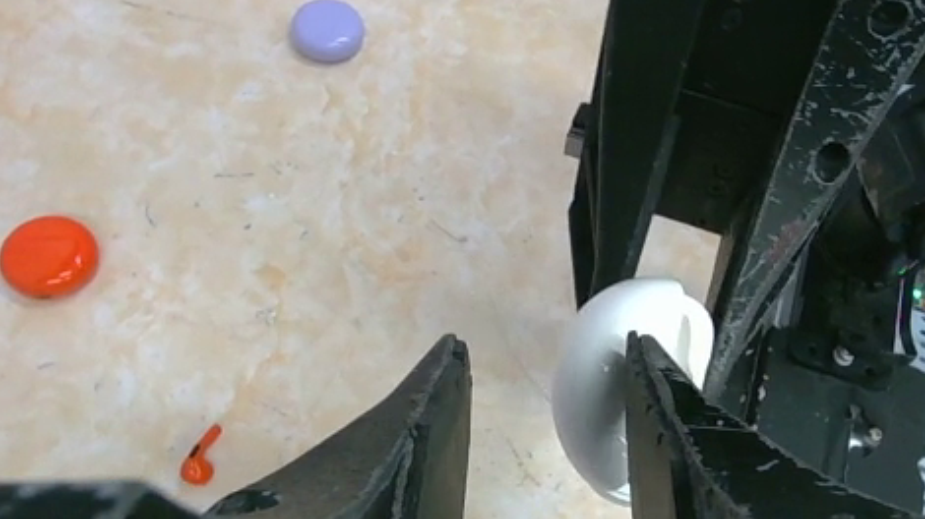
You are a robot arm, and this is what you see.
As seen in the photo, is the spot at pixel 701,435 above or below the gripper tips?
below
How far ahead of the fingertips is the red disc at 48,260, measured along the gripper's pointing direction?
approx. 18.7 centimeters
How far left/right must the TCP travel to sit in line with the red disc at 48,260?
left: 28.0 centimeters
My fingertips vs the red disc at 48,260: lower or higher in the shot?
lower
